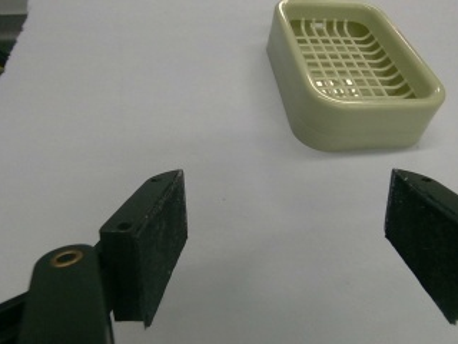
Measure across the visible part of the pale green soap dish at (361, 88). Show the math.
Physical size ≈ 9.8 cm
Edges: (275, 75), (434, 75)
Size in the image = 434 - 275 = 159 px
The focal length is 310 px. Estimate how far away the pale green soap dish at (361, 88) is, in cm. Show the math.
Distance from the camera = focal length * physical size / size in the image = 310 * 9.8 / 159 = 19.1 cm
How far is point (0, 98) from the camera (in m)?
0.186
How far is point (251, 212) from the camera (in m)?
0.155
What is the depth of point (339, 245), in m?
0.148
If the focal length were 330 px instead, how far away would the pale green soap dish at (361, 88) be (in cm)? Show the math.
Distance from the camera = focal length * physical size / size in the image = 330 * 9.8 / 159 = 20.3 cm
